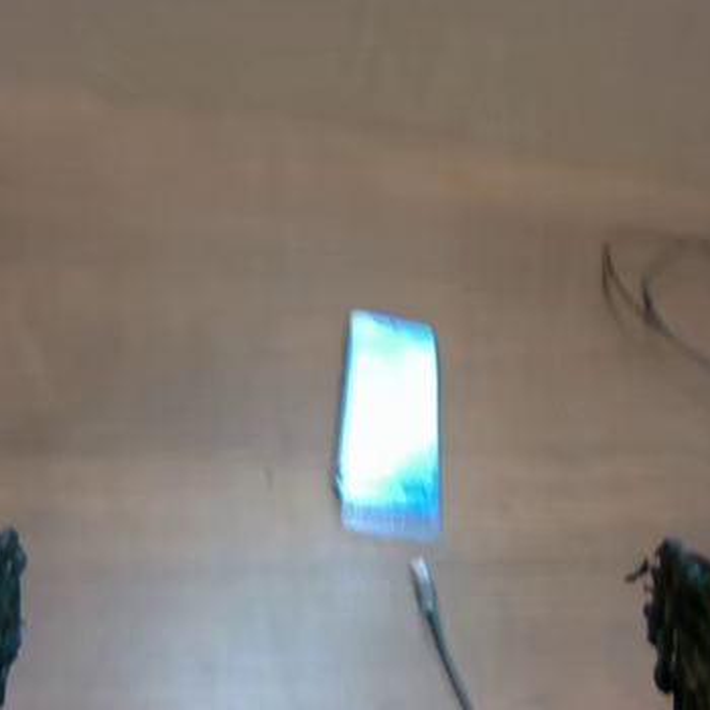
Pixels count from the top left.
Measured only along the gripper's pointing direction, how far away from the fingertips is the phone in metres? About 0.337 m, forward only.
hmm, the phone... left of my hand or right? Confirmed: right.
